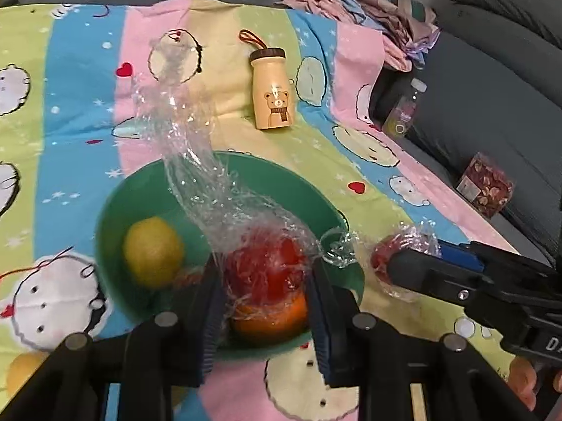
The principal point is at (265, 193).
Provide the 3D position vector of the yellow bottle in the camera's frame, axes x forward, y left, z up, in inches.

19.3, -0.3, 5.4

